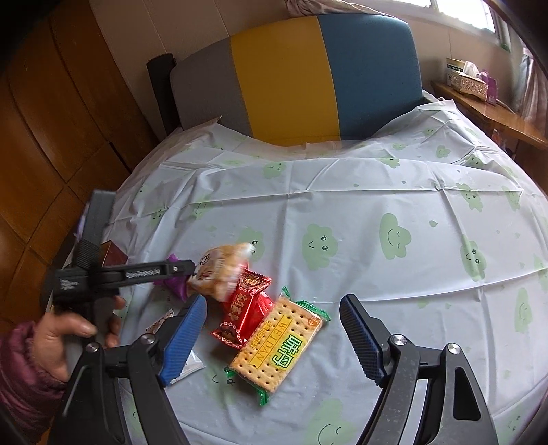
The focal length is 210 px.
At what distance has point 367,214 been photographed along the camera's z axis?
0.264 metres

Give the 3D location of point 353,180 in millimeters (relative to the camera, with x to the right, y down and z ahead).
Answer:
(127, -92, 307)

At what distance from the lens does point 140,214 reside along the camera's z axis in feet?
1.390

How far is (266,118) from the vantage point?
78.1 centimetres

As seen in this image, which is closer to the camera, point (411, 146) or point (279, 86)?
point (411, 146)

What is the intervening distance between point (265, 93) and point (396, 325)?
2.858ft

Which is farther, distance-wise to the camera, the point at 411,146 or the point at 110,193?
the point at 411,146

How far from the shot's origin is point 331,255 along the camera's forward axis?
0.244 metres

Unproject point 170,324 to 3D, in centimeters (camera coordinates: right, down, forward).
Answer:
(-4.6, 3.8, 8.2)

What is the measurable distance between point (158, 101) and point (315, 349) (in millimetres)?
1311

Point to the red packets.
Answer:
[245, 308]

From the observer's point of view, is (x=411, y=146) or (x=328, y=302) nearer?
(x=328, y=302)

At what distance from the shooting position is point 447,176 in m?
0.262

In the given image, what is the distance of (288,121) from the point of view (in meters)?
0.769

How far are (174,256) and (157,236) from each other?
4.12 inches

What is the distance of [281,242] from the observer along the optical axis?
10.77 inches

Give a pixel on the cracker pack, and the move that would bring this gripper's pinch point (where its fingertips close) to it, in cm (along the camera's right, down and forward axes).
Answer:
[277, 346], offset (0.4, 6.1, 4.5)

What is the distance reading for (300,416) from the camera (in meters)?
0.143

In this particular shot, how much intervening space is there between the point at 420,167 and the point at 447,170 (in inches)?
2.27
